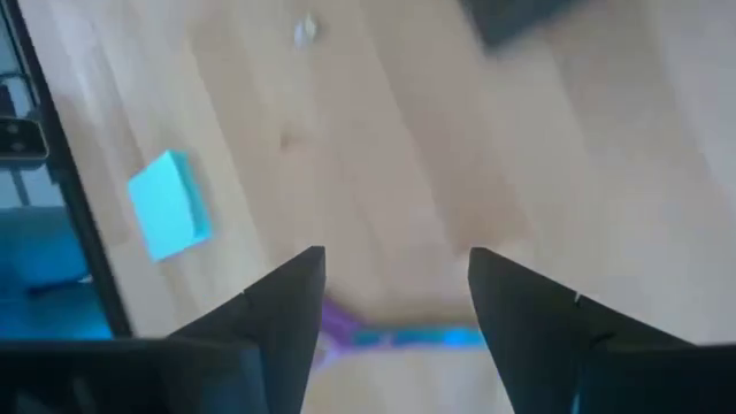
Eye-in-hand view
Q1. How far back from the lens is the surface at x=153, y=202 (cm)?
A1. Approximately 32.3 cm.

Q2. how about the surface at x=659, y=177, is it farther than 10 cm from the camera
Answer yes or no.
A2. yes

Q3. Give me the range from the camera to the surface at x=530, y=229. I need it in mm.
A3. I'd estimate 217 mm.

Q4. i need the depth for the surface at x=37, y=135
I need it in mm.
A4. Its depth is about 357 mm.

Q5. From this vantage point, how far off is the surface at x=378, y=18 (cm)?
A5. Maybe 24.3 cm.

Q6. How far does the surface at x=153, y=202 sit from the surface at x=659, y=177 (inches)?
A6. roughly 14.3 in

